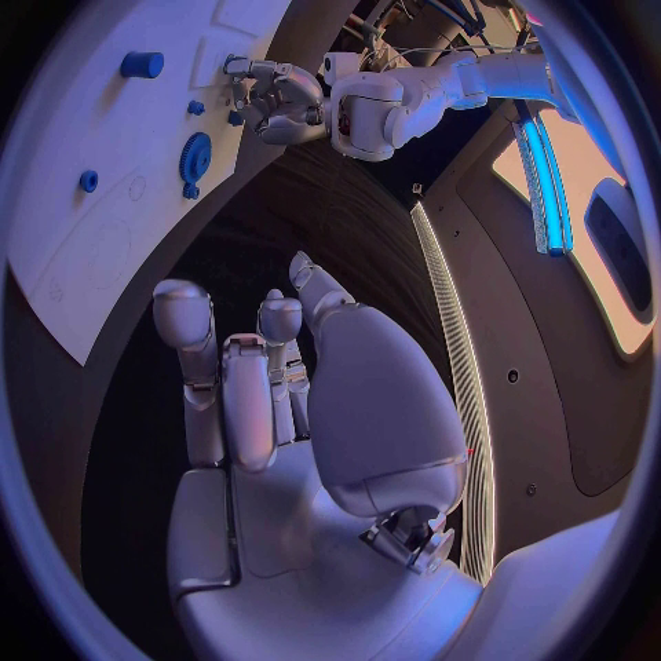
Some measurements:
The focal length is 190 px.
Query: How far does the spot at pixel x=310, y=232 lie from the point of view of this shot?
(A) 2.3 ft
(B) 3.4 ft
Result: B
Query: How far does the spot at pixel x=328, y=237 lie from the point of view of this shot?
(A) 1.7 ft
(B) 7.5 ft
(C) 3.6 ft
Result: C
Query: How far does the spot at pixel x=457, y=164 lie from the point of view of this shot?
(A) 11.1 ft
(B) 1.9 ft
(C) 6.2 ft
(D) 3.5 ft
Result: C
Query: How far does the spot at pixel x=423, y=152 lie from the point of view of this shot?
(A) 28.9 ft
(B) 3.4 ft
(C) 14.2 ft
(D) 7.0 ft
Result: D
Query: How far does the spot at pixel x=464, y=269 lie from the point of view of this shot?
(A) 4.8 ft
(B) 6.8 ft
(C) 9.7 ft
Result: A
